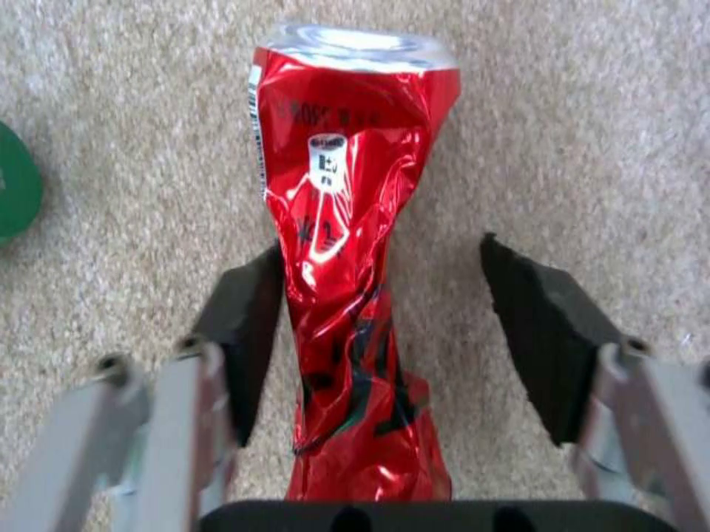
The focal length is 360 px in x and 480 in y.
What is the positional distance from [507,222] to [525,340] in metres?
0.040

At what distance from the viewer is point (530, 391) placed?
0.326ft

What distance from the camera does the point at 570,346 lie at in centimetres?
8.1

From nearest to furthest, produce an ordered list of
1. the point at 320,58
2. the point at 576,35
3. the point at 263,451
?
the point at 320,58, the point at 576,35, the point at 263,451

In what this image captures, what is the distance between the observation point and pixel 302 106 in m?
0.093

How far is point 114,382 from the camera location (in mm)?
72

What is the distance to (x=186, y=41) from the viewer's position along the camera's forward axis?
0.472ft

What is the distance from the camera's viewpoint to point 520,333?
10.3 centimetres

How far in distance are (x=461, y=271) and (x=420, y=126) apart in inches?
2.06

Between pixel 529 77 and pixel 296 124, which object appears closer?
pixel 296 124

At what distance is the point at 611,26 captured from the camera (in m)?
0.119

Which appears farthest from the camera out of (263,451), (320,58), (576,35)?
(263,451)

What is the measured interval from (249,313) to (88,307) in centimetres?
11.4

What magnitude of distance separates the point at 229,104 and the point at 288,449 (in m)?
0.106

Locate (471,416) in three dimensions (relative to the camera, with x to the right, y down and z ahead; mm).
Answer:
(43, 41, 134)

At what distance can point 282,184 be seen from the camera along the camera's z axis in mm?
99

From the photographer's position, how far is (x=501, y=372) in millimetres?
131

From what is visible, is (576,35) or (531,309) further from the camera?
(576,35)

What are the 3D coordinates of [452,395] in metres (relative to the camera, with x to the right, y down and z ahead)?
(0.036, 0.036, 0.135)

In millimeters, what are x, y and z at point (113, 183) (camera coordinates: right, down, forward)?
(-103, -27, 153)

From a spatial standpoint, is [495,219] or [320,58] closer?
[320,58]

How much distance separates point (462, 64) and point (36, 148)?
0.595 ft

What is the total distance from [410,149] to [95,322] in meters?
0.147
